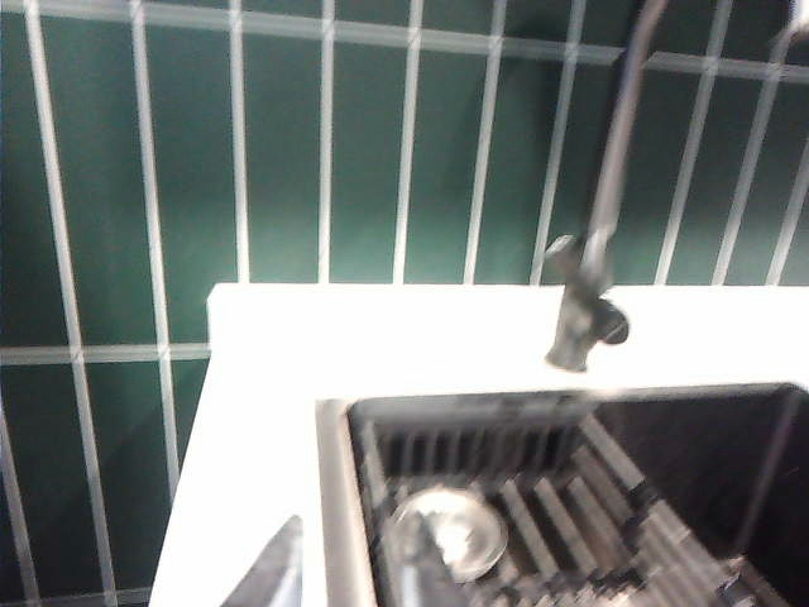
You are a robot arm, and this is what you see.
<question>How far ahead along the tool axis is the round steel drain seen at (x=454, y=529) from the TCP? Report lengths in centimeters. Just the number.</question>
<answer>22.8</answer>
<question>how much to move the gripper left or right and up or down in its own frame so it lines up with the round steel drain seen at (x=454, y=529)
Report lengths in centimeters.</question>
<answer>right: 3.6; down: 27.2</answer>
